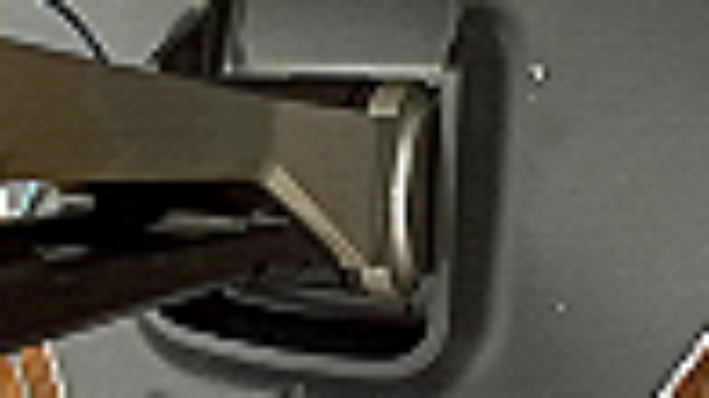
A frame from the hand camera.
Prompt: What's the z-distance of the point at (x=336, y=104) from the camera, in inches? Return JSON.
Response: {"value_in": 15.0}

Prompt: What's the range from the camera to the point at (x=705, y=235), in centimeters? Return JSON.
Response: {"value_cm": 35.3}

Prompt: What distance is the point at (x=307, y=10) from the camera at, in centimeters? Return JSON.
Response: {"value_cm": 46.0}

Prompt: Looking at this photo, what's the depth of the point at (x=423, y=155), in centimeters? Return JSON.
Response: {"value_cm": 36.9}

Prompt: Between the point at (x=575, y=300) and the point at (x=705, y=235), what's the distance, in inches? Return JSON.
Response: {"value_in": 3.2}

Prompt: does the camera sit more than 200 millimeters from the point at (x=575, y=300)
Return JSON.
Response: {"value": true}

